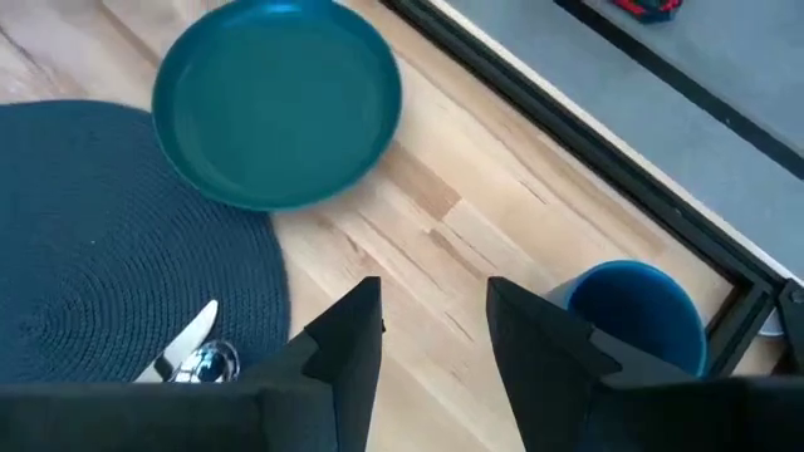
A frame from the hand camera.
(1) Would a person facing the camera need to reach to their left to get the blue cup seen at <635, 313>?
Solution: Yes.
(2) Seen from the wrist camera, if a straight sideways move brings the gripper against the blue cup seen at <635, 313>, which side of the blue cup seen at <635, 313>, right or left, gets touched?
Solution: Left.
(3) Counting pixel columns from the left edge, does the plate seen at <278, 119> come after the middle column?
Solution: No.
